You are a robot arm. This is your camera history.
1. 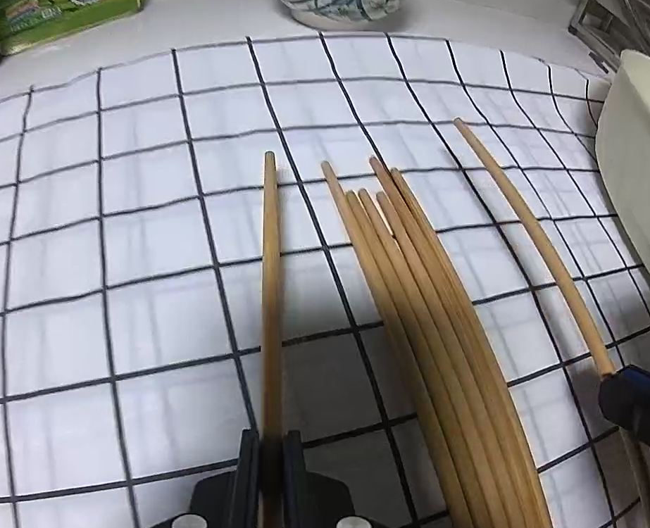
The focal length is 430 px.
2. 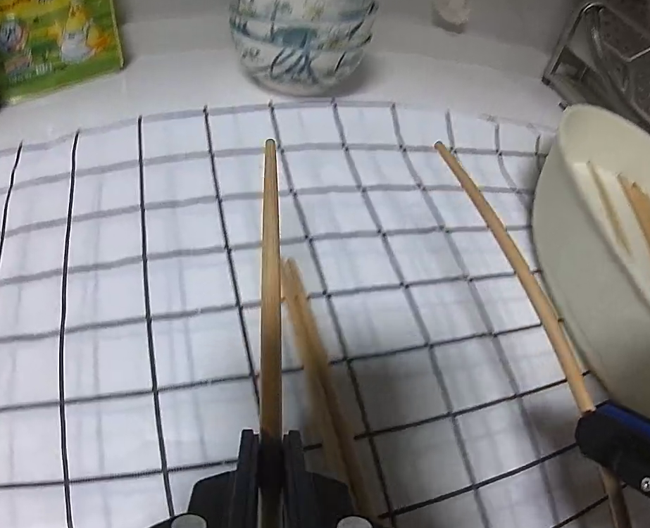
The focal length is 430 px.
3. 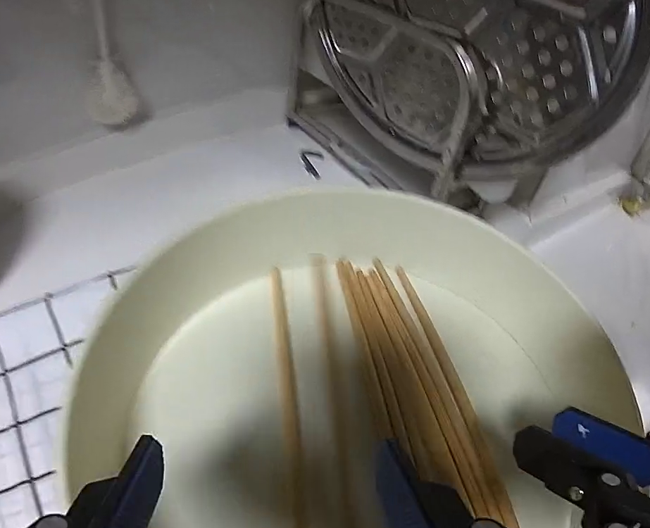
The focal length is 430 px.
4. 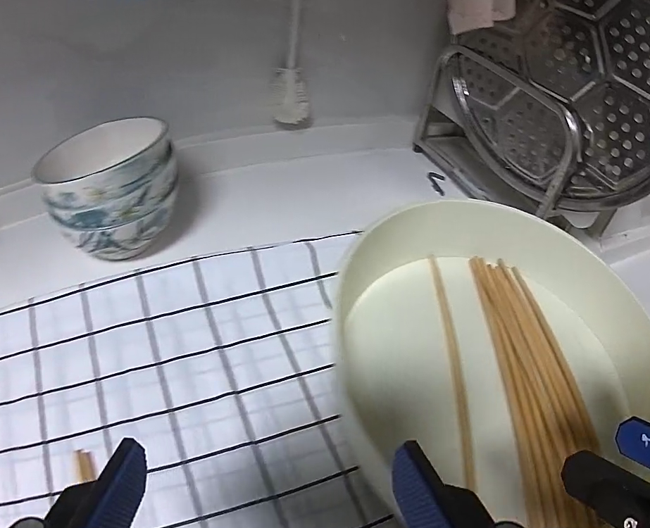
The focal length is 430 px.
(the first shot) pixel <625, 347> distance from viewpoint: 19.2 centimeters
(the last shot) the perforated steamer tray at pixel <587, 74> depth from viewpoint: 33.6 centimeters
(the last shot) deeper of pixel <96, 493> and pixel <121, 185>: pixel <121, 185>
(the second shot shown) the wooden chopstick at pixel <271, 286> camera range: 15.4 centimeters
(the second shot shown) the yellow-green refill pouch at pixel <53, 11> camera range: 28.4 centimeters
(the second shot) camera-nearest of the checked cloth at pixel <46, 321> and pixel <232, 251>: the checked cloth at pixel <46, 321>
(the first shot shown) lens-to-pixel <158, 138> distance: 20.9 centimeters
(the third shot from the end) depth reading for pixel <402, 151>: 32.2 centimeters
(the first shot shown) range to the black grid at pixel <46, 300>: 15.2 centimeters
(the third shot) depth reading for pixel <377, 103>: 36.6 centimeters
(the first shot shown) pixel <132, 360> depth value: 14.6 centimeters
